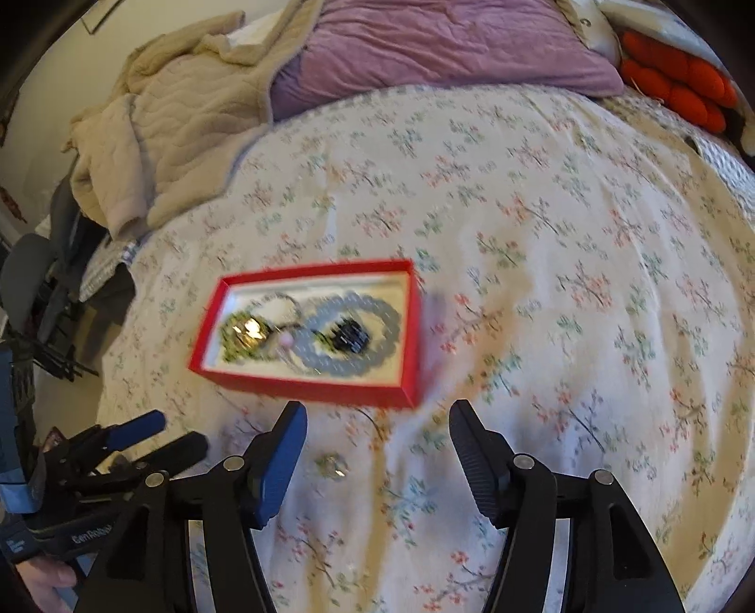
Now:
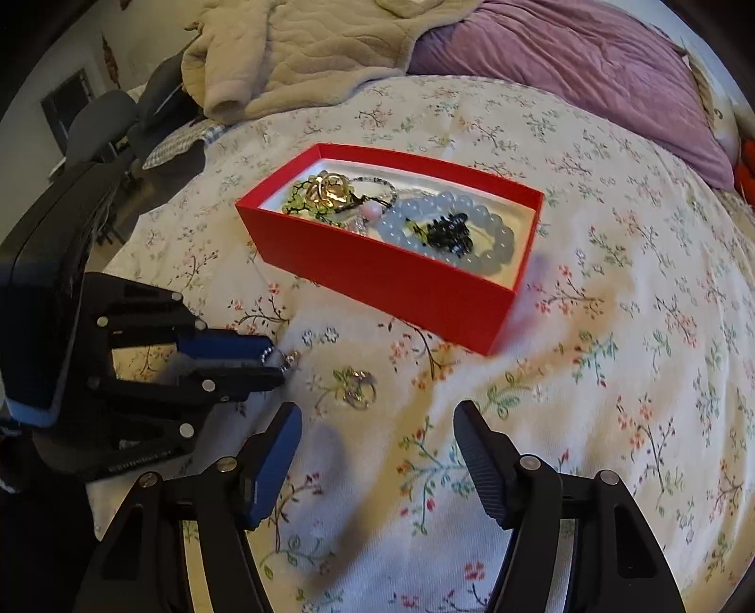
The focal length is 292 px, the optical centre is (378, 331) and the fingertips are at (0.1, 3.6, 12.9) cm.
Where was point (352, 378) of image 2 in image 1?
[328, 461]
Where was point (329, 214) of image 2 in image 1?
[257, 351]
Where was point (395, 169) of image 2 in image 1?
[290, 281]
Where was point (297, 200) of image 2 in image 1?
[229, 343]
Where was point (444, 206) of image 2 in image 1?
[337, 310]
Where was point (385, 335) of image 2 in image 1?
[337, 422]
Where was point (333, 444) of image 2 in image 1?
[336, 509]
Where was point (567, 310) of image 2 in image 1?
[470, 338]
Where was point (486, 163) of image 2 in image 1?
[368, 212]
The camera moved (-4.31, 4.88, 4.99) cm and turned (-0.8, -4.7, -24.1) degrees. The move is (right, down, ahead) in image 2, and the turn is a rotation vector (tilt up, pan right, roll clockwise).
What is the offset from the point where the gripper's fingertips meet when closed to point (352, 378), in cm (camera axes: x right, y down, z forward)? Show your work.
In image 1: (328, 461)
Lens distortion: too large to triangulate
Depth by eye ≈ 15.8 cm
Right of the camera = (x - centre x) · depth / focal length = (352 - 378) · 15.8 / 292 = -1.4 cm
Down from the camera = (y - centre y) · depth / focal length = (378 - 331) · 15.8 / 292 = 2.5 cm
From the fingertips = (right, down, depth) - fingertips = (-1.4, 2.5, 15.8) - (0.1, 3.6, 12.9) = (-1.5, -1.1, 2.9) cm
Is that point where the fingertips would close? no
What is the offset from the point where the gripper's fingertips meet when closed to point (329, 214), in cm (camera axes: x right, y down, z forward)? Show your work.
In image 1: (257, 351)
Lens distortion: small
Corrected for the turn = (257, 351) rotated by (0.8, 4.7, 24.1) degrees = (287, 302)
Parallax in y = 302 - 214 = 88 px
Pixels from centre = 302 - 331 = -29 px
Depth = (focal length · move down - pixels from centre · move ahead) / parallax = (292 · 4.88 - (-29) · 4.99) / 88 = (1424.96 - (-144.71)) / 88 = 1569.67 / 88 = 17.8 cm
Right of the camera ≈ -3.2 cm
Down from the camera ≈ -7.6 cm
From the fingertips = (right, down, depth) - fingertips = (-3.2, -7.6, 17.8) - (0.1, 3.6, 12.9) = (-3.3, -11.2, 4.9) cm
Is that point where the fingertips would close? no
